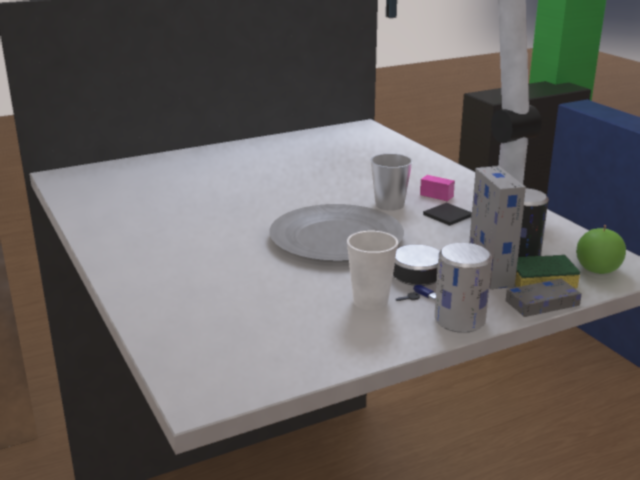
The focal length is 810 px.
Report the depth value at pixel <375, 259>. [m] No need to be exact. Digits only.
1.2

Guess how far the plate at <329, 229> is from the lens. [m] No need to be exact. Digits only.
1.5

Given pixel <423, 191> and pixel <490, 369>, return the one closer to the camera.
pixel <423, 191>

